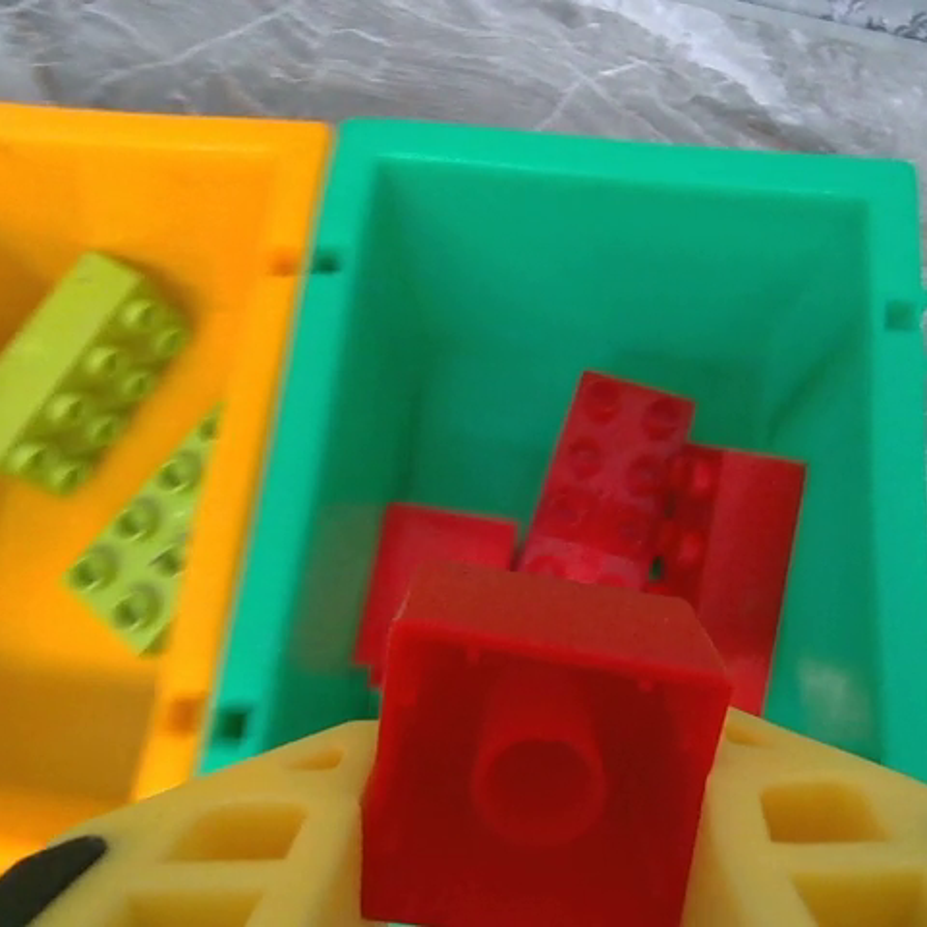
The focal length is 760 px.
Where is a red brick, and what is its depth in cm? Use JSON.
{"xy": [545, 725], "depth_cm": 6.3}
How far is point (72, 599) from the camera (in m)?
0.213
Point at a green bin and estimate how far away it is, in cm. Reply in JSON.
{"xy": [626, 155], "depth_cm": 15.3}
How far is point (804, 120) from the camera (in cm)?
24.5
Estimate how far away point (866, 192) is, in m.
0.148
